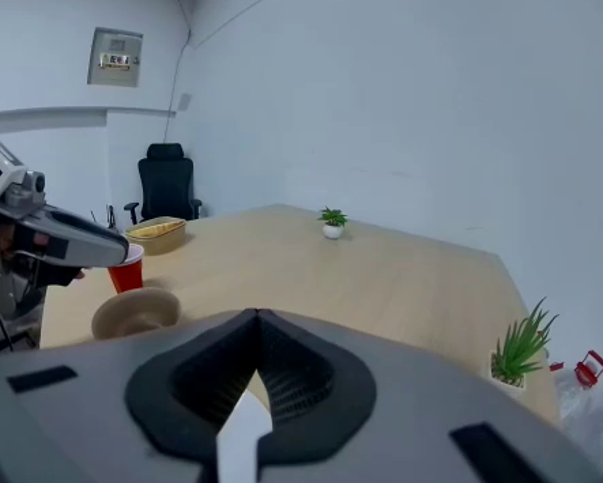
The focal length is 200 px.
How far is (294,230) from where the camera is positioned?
722 mm

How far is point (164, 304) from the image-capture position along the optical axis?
25.2cm

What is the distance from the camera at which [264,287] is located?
39.4 centimetres

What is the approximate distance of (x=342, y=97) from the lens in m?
0.809

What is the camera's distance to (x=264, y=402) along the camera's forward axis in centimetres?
19.8

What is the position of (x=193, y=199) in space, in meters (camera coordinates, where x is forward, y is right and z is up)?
(1.707, -0.995, 0.380)

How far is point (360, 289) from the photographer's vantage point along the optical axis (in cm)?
42.4

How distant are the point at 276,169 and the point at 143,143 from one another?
1450 millimetres

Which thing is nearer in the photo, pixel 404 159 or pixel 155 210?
pixel 404 159

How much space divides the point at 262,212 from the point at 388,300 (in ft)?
2.170

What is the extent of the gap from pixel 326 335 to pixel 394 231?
0.803 metres

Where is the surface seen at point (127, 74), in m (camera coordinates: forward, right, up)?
(1.026, -1.489, 1.464)

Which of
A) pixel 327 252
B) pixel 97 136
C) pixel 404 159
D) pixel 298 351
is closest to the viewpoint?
pixel 298 351

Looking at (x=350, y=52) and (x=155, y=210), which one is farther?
(x=155, y=210)

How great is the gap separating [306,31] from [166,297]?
130.6 cm

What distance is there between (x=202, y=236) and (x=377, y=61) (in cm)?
98.3

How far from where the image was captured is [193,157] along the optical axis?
1623 millimetres

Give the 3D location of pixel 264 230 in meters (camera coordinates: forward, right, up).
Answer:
(0.691, -0.124, 0.036)

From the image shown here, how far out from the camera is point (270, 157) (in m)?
1.134

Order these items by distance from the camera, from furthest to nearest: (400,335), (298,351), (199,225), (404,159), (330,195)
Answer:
(330,195), (404,159), (199,225), (400,335), (298,351)

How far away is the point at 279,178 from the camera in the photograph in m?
1.134

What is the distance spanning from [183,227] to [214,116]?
1.293 m
